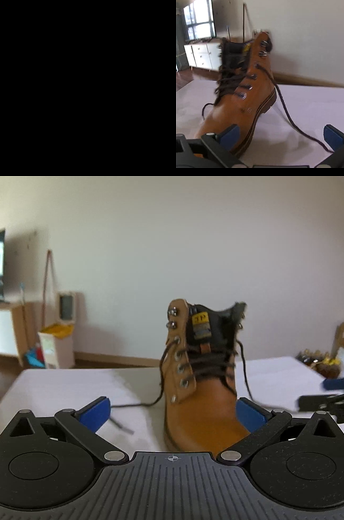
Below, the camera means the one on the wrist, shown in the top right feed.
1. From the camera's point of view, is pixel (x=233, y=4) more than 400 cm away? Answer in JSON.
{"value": false}
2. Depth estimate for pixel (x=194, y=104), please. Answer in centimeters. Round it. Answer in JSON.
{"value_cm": 42}
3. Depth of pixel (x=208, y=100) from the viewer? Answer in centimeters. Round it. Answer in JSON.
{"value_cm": 43}
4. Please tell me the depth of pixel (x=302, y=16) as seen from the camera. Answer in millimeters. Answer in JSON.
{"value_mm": 1404}
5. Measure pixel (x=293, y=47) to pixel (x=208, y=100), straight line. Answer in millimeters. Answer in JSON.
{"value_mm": 1414}
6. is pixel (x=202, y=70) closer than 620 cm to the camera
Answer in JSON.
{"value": true}
